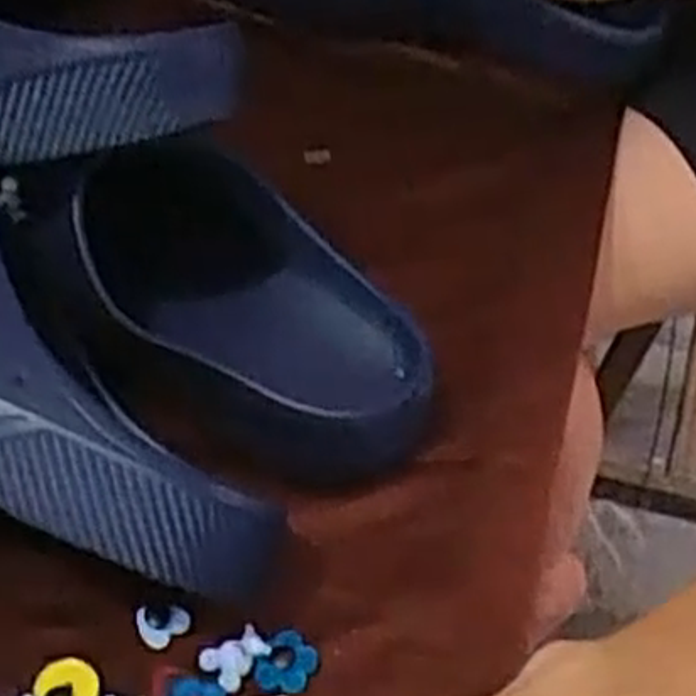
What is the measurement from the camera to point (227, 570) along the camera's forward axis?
1.410ft

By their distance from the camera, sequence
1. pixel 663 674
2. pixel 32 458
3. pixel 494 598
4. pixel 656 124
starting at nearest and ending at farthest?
1. pixel 663 674
2. pixel 32 458
3. pixel 494 598
4. pixel 656 124

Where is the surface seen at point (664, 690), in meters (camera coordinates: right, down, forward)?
(0.074, 0.080, 0.275)

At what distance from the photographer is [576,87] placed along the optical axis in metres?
0.739

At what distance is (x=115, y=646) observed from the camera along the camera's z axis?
0.477 meters

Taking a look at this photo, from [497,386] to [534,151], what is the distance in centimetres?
23.3

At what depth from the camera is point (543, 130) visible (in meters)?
0.752

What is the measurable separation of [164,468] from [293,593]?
3.78 inches

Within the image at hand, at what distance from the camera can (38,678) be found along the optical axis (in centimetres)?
46.1

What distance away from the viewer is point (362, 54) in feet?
2.499

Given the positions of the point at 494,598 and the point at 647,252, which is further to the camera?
the point at 647,252

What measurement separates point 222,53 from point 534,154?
0.290 metres

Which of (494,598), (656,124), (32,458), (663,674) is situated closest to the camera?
(663,674)

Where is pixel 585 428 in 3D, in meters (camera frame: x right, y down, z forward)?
(0.188, 0.064, 0.956)

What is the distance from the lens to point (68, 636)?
0.485m

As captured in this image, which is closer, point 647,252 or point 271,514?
point 271,514

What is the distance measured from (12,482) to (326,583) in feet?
0.463

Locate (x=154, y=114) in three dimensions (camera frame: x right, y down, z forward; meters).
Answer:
(-0.076, -0.090, 0.484)

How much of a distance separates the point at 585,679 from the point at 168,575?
0.189m

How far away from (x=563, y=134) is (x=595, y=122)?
20mm

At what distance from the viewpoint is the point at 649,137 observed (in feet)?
2.353

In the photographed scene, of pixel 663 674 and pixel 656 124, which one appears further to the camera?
pixel 656 124

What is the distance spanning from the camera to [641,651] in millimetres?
286
